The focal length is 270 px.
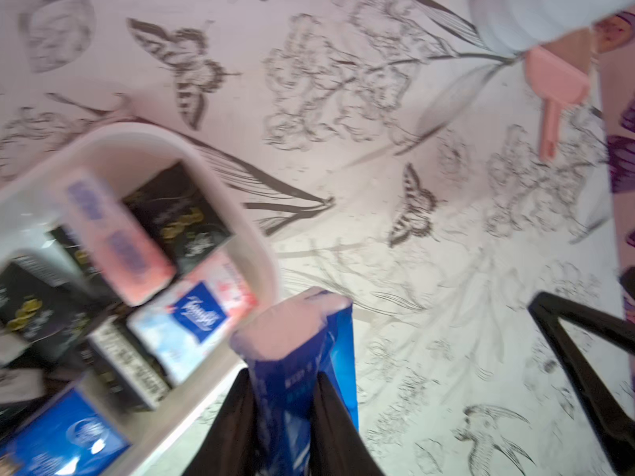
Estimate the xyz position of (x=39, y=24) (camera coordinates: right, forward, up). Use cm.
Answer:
(-20.7, 17.1, 15.0)

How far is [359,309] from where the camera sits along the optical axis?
10.94 inches

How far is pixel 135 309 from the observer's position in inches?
6.31

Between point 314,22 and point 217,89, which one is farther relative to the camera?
point 314,22

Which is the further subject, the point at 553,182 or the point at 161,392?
the point at 553,182

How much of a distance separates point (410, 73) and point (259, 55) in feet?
0.55

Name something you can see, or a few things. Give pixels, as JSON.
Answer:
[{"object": "storage box", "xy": [260, 247]}, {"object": "blue packet", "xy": [297, 326]}]

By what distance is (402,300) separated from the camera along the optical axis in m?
0.30

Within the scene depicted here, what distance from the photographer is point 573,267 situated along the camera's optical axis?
1.334ft

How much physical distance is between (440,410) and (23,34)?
496 mm

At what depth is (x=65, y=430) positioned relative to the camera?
0.14 meters

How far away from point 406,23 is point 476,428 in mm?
436

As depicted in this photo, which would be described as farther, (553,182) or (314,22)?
(553,182)

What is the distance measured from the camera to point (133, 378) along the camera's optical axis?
0.16 metres

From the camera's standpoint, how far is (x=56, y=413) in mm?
141

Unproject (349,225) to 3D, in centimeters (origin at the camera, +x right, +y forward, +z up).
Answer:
(3.0, 27.3, 1.2)

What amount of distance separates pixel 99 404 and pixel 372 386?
235mm

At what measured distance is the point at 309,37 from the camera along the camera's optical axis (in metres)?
0.26
